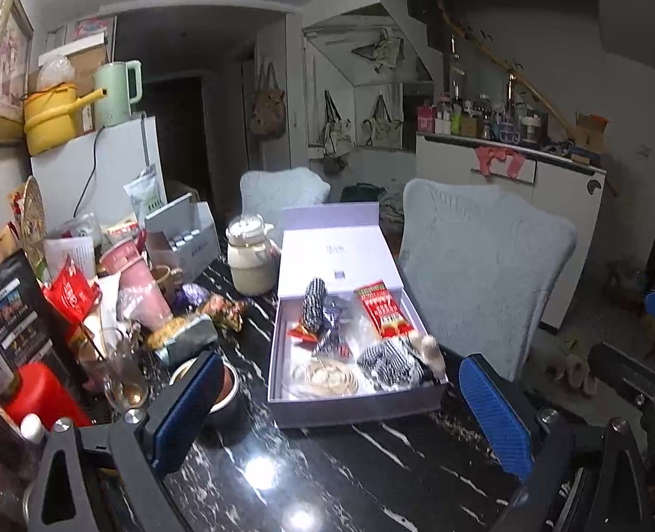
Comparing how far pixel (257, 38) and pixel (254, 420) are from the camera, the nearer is pixel (254, 420).
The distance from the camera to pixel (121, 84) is 69 cm.
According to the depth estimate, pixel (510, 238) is 56 cm from the camera.
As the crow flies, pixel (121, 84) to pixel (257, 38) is 183 cm.
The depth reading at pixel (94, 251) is 48 cm.
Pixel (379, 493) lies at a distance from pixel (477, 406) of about 26 cm.
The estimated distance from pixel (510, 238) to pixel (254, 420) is 62 cm.
